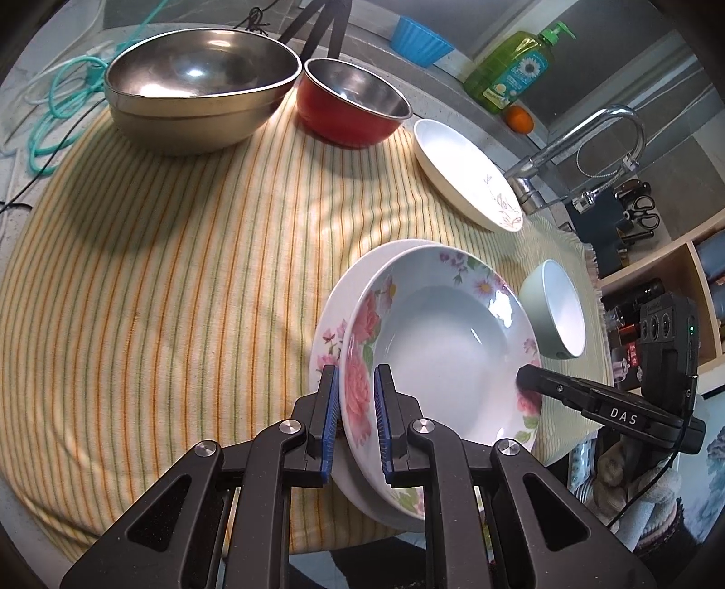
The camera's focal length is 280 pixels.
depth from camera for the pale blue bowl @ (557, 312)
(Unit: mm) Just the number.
269
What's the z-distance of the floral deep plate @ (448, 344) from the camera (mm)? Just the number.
190
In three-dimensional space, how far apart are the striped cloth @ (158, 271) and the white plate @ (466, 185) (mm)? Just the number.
345
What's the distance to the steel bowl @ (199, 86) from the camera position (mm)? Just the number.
144
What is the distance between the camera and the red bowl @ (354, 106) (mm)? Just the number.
172
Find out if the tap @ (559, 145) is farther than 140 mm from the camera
yes
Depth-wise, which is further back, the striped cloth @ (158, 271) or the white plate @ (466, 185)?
white plate
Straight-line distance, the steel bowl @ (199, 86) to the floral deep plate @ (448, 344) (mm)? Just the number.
280
